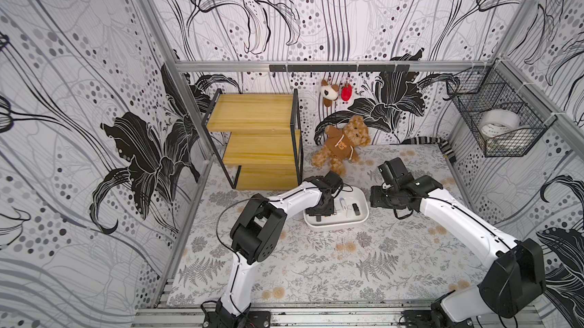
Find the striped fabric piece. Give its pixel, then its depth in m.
(444, 144), 1.232 m
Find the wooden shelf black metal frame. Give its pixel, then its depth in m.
(264, 129), 0.812 m
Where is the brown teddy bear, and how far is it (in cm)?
(340, 146), 112.5 cm
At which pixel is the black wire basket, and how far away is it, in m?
(506, 117), 0.739 m
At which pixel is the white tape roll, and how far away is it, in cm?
(496, 121), 73.5 cm
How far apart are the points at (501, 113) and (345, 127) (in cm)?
59.0
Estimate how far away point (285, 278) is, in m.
0.847
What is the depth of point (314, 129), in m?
1.205
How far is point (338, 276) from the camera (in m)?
0.846
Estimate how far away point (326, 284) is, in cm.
83.0
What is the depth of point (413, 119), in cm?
116.5
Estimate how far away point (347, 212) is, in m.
1.000
